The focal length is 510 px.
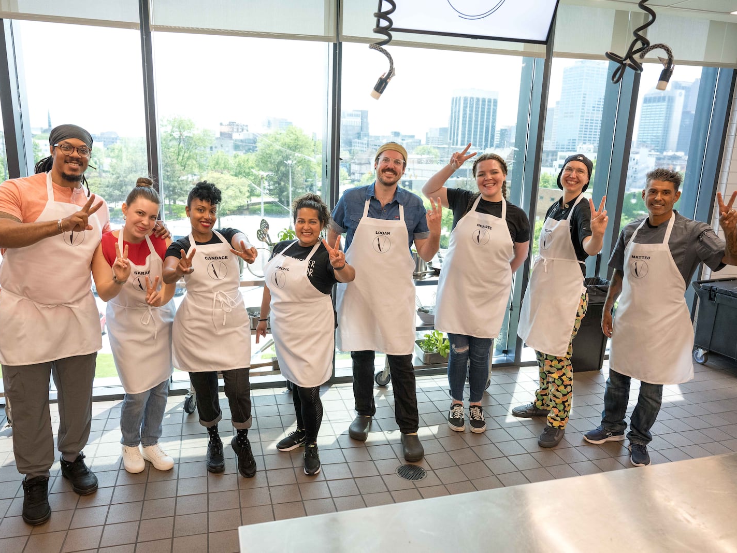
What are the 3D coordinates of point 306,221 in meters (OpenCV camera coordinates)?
(-0.29, -0.25, 2.38)

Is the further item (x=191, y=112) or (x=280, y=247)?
(x=191, y=112)

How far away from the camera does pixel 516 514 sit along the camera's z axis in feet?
3.47

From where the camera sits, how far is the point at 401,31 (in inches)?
113

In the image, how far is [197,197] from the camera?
2.28 m

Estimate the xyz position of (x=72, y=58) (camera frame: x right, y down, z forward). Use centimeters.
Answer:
(-167, -123, 285)

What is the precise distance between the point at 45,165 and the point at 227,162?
1141 millimetres

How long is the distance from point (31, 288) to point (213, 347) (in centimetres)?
78

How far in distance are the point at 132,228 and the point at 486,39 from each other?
2198mm

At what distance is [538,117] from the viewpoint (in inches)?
143

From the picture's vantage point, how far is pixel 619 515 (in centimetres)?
106

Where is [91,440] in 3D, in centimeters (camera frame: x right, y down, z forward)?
(-149, 88, 272)

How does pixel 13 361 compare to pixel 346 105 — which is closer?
pixel 13 361

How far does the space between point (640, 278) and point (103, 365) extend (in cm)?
326

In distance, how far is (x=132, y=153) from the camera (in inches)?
120

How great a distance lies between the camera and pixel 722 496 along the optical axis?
114 cm

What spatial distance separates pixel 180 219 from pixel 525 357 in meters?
2.78

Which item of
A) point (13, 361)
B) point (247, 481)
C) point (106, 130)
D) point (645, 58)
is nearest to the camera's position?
point (13, 361)

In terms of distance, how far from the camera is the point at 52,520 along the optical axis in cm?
212

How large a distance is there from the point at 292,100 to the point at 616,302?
7.66ft

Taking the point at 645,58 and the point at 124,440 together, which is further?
the point at 645,58

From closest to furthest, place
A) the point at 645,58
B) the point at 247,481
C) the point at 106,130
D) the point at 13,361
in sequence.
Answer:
the point at 13,361
the point at 247,481
the point at 106,130
the point at 645,58

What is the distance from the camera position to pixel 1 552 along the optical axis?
193 centimetres
